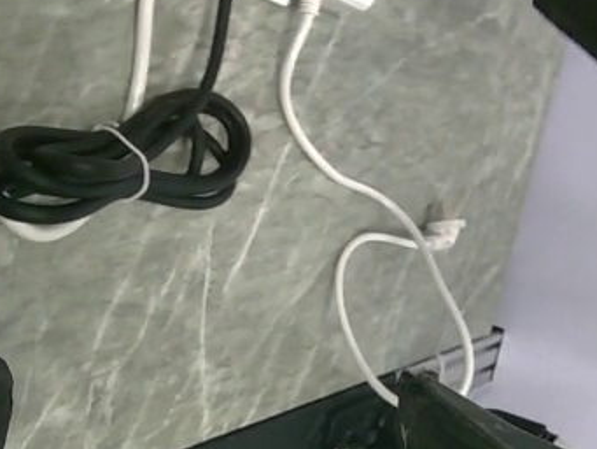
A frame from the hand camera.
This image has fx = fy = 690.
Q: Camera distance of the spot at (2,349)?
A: 29.8 cm
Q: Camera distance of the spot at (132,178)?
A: 28.0 cm
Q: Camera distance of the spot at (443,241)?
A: 60.2 cm
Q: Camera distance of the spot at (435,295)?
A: 67.6 cm
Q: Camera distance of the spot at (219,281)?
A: 41.1 cm
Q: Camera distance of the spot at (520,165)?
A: 77.2 cm
